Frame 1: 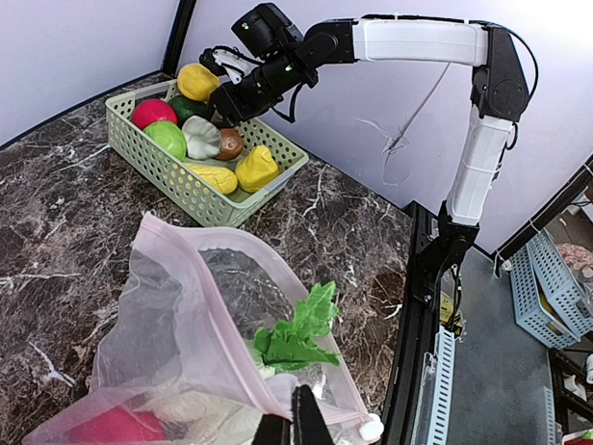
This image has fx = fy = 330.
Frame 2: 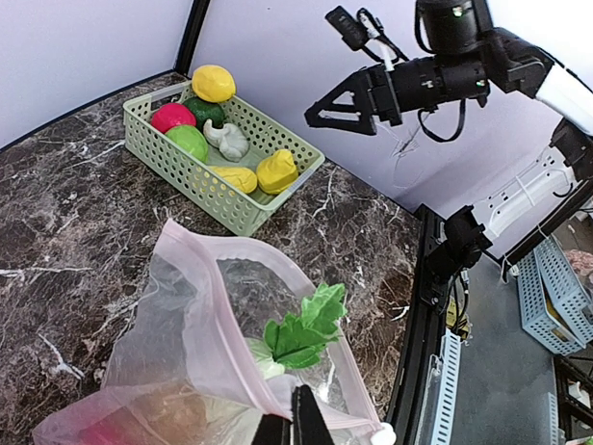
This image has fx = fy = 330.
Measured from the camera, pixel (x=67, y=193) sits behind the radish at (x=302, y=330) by 0.197 m.
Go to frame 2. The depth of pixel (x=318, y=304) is 0.209 m.
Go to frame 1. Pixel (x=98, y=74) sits 0.558 m from the camera.
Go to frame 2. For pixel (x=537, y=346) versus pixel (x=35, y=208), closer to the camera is pixel (x=35, y=208).
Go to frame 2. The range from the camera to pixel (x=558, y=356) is 0.615 m.
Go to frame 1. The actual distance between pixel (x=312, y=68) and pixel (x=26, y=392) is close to 0.513 m.
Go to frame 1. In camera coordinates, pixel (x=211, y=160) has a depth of 0.565 m.
